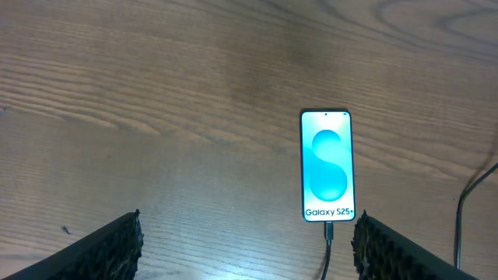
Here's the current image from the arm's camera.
how far do the fingers have to go forward to get to the phone
A. 0.449 metres
B. 0.854 metres
C. 0.236 metres
Answer: C
can u tell if the phone is left or right of gripper
A. left
B. right
Answer: B
